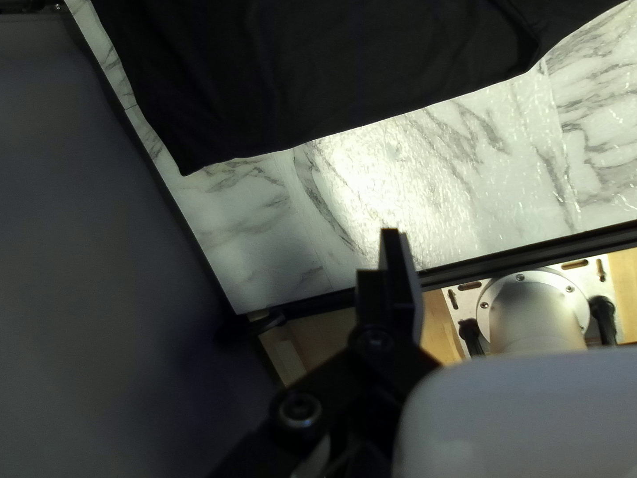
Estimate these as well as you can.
What's the camera depth reading for the spot at pixel (595, 173)?
[A] 48 cm
[B] 89 cm
[C] 309 cm
[D] 166 cm
A
Q: distance between the spot at pixel (30, 191) and the spot at pixel (152, 456)?
[A] 31 cm
[B] 47 cm
A
Which is more close to camera, the spot at pixel (314, 438) or the spot at pixel (164, 263)?
[A] the spot at pixel (164, 263)
[B] the spot at pixel (314, 438)
B
Can you estimate how far the spot at pixel (160, 292) is from the spot at pixel (314, 438)?
[A] 57 cm
[B] 36 cm
A
nearer the camera? the spot at pixel (99, 372) or the spot at pixel (160, 292)
[A] the spot at pixel (99, 372)
[B] the spot at pixel (160, 292)
A
Is the spot at pixel (152, 456) less than 23 cm out from the lens?
[A] No
[B] Yes
A
